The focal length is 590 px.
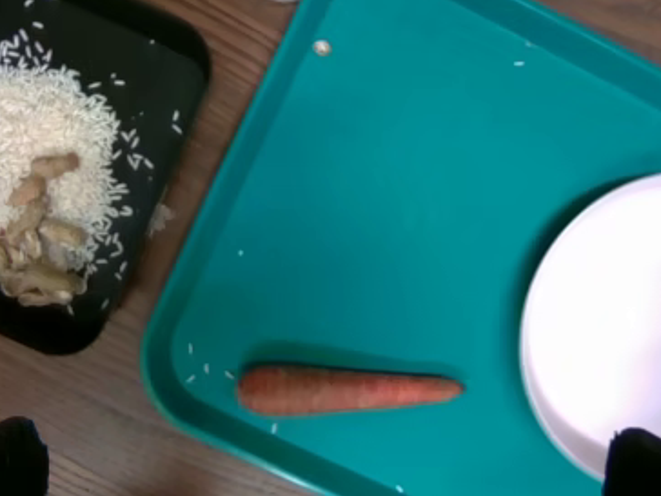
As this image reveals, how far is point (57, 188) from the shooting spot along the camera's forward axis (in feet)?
1.076

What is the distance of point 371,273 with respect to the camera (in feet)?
1.134

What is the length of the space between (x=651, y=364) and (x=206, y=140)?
29.5 cm

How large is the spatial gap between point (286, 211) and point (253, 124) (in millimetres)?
52

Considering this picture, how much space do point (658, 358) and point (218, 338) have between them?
26.3 centimetres

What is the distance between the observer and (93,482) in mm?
352

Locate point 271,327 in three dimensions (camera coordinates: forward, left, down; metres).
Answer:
(0.346, 0.035, 0.047)

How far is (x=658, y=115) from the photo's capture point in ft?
1.130

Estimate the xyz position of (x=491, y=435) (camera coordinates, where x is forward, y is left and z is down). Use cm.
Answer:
(35.5, -9.6, 11.2)

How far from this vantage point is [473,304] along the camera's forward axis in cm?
34.9

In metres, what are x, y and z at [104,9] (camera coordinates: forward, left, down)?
(0.328, 0.127, -0.134)

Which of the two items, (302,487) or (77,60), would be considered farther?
(302,487)

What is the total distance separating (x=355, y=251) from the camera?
1.129ft

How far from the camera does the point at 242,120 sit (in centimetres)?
33.8

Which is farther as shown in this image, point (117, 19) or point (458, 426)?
point (458, 426)

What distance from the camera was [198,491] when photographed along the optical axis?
1.163 feet

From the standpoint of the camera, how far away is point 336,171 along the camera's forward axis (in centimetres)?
34.0

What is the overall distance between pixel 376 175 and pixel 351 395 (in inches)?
4.95

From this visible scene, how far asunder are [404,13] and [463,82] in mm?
52

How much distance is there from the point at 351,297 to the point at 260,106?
0.394ft
